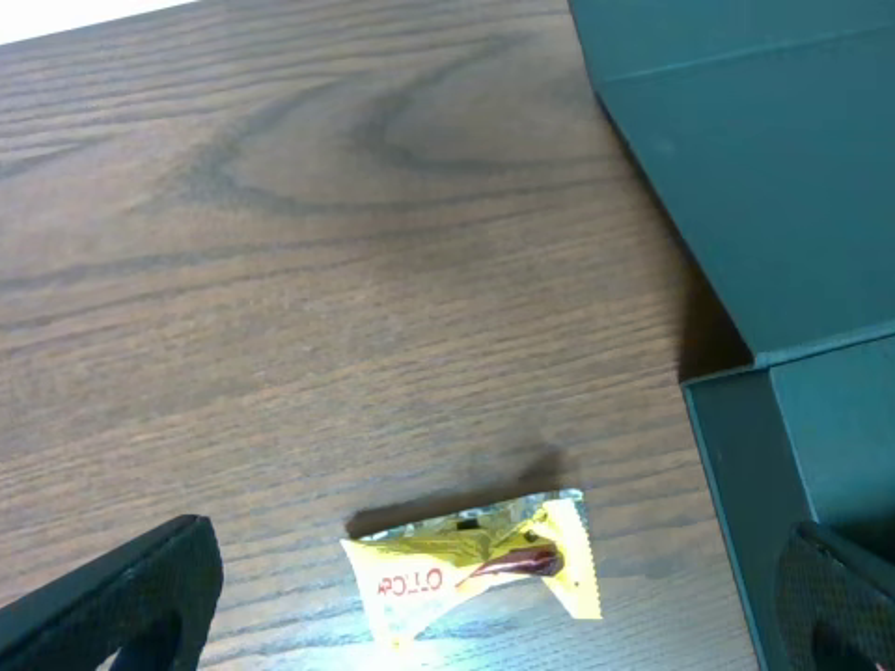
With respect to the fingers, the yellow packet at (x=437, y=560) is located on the left.
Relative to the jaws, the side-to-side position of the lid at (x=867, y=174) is 17 cm right.
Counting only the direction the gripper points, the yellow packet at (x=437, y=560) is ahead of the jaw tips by 11 cm.
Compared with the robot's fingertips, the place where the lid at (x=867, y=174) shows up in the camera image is higher.
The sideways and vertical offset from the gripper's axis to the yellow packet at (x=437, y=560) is 2 cm left and 12 cm down.
